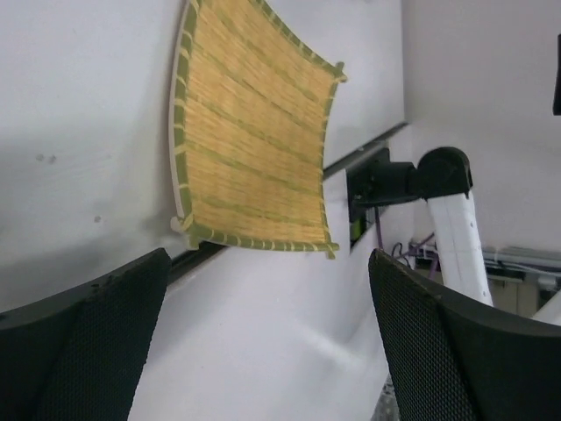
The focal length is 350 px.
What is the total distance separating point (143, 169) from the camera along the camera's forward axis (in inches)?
8.14

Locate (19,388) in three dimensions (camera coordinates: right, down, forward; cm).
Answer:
(-5.0, 3.3, 6.5)

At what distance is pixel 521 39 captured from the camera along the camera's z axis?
2.005ft

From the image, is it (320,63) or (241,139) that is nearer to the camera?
(241,139)

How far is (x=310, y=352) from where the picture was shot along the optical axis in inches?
16.46

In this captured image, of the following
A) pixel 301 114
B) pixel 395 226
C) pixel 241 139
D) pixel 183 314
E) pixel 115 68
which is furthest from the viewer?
pixel 395 226

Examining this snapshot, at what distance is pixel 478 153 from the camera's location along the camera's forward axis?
0.713 m

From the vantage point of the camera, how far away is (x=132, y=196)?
0.202m

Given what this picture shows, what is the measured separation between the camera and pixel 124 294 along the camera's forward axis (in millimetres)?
105

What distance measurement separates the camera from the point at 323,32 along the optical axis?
15.70 inches

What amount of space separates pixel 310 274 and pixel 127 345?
1.010 ft

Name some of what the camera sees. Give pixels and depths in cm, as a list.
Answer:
- tan-yellow woven mat (255,149): 29.2 cm

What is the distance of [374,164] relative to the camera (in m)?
0.533

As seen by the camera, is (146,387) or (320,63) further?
(320,63)

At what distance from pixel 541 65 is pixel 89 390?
0.798 meters

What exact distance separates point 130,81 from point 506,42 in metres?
0.699

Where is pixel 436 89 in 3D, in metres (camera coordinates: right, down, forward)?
(0.324, -0.257, 0.709)

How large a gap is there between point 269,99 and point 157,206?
149 mm
